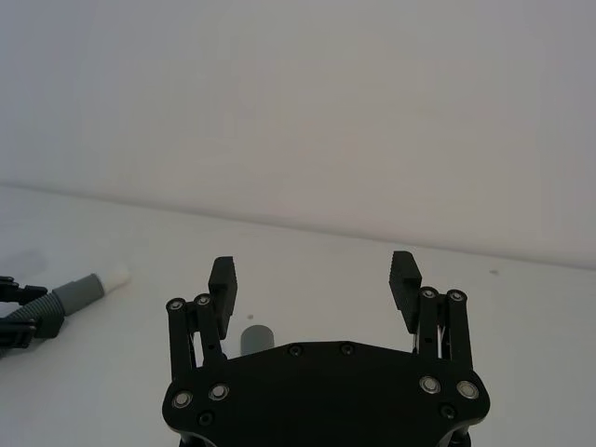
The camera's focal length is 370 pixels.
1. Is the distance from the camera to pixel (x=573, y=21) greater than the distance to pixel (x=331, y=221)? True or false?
False
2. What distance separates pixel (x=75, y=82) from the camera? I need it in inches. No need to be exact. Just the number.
22
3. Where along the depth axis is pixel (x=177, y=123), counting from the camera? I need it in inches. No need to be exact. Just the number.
21
